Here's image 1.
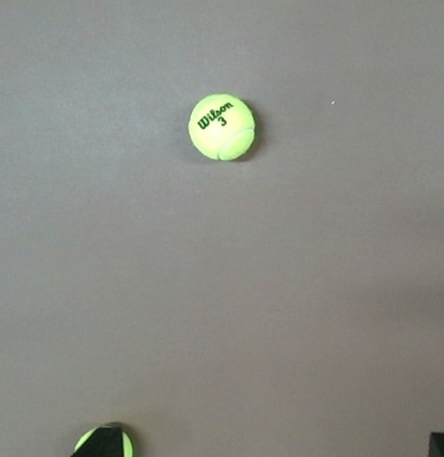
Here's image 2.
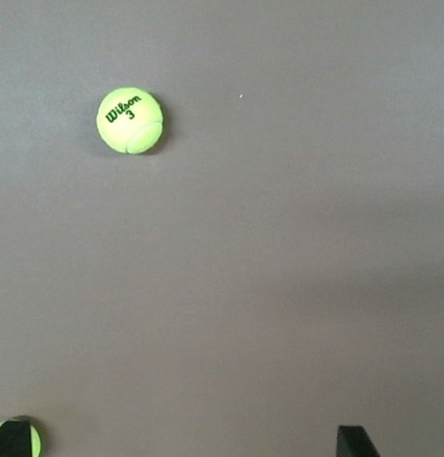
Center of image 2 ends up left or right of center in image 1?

Right

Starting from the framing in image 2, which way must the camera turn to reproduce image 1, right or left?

Left

